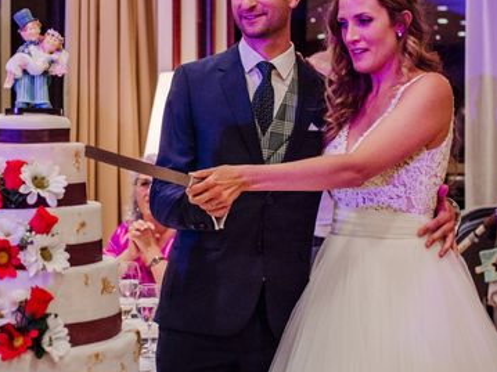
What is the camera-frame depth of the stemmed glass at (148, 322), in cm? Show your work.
Edges: (148, 283), (145, 355)
Real size across the line of sight ≈ 19.5 cm
Apparent size = sqrt((148 - 145)^2 + (355 - 283)^2) = 72 px
Focal length ≈ 1100 px
Distance from the camera = focal length * real size / apparent size = 1100 * 19.5 / 72 = 297.9 cm
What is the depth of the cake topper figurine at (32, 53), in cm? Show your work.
Edges: (30, 9), (14, 111)
Real size across the line of sight ≈ 19.8 cm
Apparent size = sqrt((30 - 14)^2 + (111 - 9)^2) = 103 px
Distance from the camera = focal length * real size / apparent size = 1100 * 19.8 / 103 = 211.5 cm
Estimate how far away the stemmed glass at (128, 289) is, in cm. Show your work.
Edges: (127, 261), (130, 318)
Real size across the line of sight ≈ 16.2 cm
Apparent size = sqrt((130 - 127)^2 + (318 - 261)^2) = 57 px
Distance from the camera = focal length * real size / apparent size = 1100 * 16.2 / 57 = 312.6 cm
